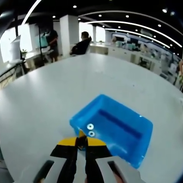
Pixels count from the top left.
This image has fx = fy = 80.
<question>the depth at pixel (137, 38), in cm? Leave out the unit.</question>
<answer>351.8</answer>
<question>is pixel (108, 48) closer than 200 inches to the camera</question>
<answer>Yep</answer>
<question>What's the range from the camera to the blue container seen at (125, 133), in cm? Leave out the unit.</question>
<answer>18.3</answer>
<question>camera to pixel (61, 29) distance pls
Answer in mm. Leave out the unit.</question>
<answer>2711</answer>
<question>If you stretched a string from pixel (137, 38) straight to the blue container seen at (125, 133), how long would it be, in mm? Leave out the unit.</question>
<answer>5483</answer>
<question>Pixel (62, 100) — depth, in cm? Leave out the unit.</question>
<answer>27.2</answer>
